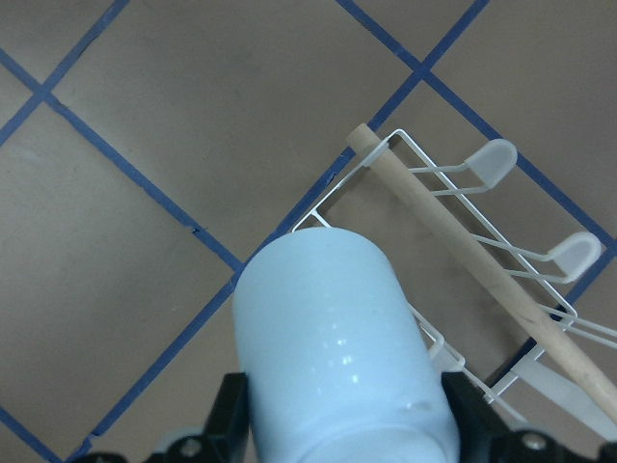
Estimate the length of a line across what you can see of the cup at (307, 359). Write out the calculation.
Actual size ≈ 6.4 cm
Edges: (244, 371), (422, 338)
Size in pixels = √((422 − 244)² + (371 − 338)²) = 181 px
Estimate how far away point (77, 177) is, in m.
0.396
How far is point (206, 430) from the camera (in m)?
0.117
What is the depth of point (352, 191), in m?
0.397
